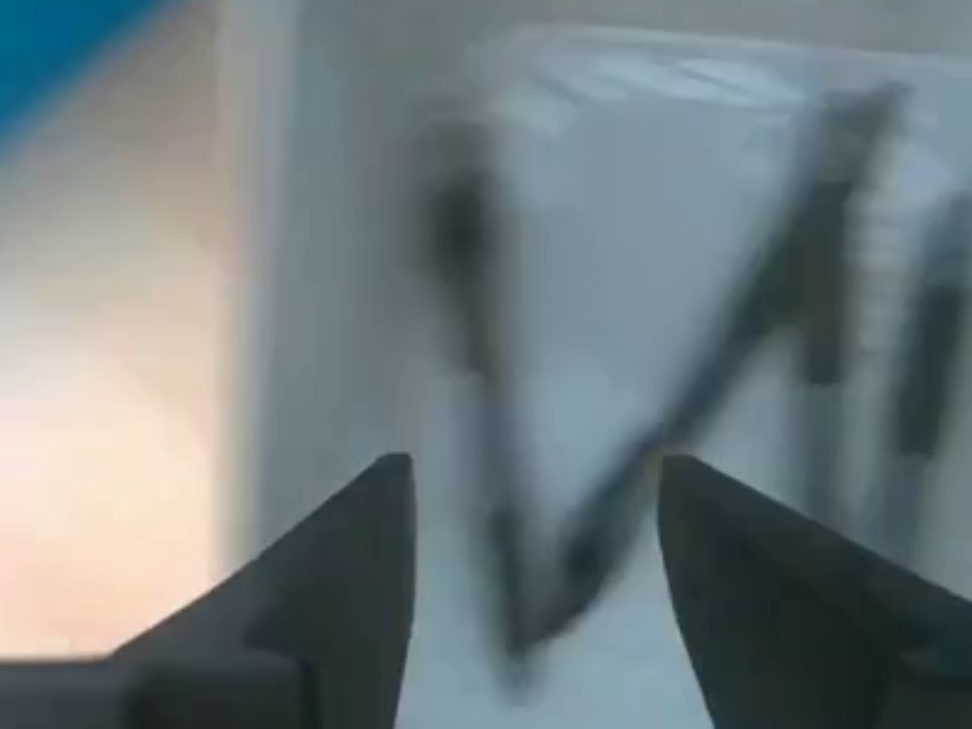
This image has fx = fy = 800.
| remaining stroke from the gripper tips to the pale grey plastic bin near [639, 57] | 9 cm |
| the pale grey plastic bin horizontal offset from tool tip | 3 cm right |
| up-down alignment to the pale grey plastic bin, tool frame | 6 cm up |
